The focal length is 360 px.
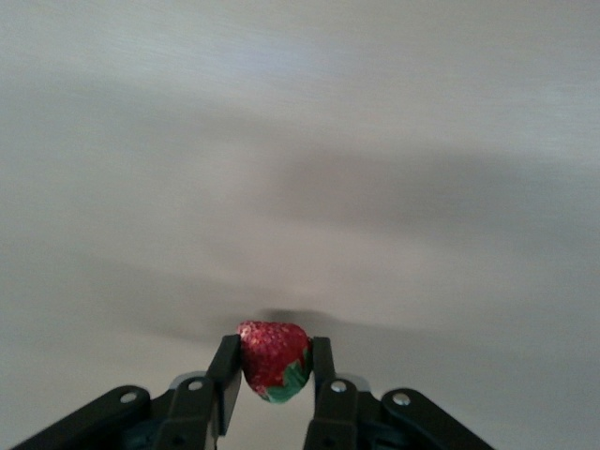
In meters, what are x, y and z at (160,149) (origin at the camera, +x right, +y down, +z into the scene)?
(-0.063, -0.034, 0.160)

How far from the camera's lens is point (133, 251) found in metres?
0.176

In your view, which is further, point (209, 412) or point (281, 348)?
point (281, 348)

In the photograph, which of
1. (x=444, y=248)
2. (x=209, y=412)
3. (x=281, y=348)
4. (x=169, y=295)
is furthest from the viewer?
(x=169, y=295)

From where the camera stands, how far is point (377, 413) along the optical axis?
0.361ft

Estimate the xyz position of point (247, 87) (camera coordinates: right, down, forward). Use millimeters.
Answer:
(-22, -57, 149)

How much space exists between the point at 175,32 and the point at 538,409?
24.2 cm

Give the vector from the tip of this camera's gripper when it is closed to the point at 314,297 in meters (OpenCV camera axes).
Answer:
(0.017, -0.026, 0.010)

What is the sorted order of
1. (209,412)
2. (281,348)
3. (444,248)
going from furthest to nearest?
(444,248), (281,348), (209,412)

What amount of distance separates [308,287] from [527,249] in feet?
0.322

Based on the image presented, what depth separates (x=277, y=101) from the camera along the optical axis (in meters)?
0.150

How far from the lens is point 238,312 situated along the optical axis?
0.590ft

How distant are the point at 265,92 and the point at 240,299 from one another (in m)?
0.097

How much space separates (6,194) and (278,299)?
0.141 m

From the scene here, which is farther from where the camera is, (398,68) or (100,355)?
(100,355)

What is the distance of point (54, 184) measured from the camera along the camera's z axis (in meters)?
0.170

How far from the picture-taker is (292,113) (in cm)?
15.1

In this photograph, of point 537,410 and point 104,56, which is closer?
point 104,56

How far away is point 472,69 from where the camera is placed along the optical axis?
139 millimetres

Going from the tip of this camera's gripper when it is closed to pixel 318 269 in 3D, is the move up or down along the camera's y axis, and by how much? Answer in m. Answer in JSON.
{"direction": "up", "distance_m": 0.040}

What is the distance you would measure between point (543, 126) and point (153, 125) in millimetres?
161

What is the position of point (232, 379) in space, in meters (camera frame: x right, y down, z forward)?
(-0.027, 0.059, 0.139)

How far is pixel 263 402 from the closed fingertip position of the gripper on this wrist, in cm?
4.7

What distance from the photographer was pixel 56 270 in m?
0.183

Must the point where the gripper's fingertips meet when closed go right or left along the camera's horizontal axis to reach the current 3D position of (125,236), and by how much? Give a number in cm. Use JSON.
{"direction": "left", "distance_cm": 7.5}

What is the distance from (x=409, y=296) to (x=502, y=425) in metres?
0.088

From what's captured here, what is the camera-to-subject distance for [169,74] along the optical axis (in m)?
0.151
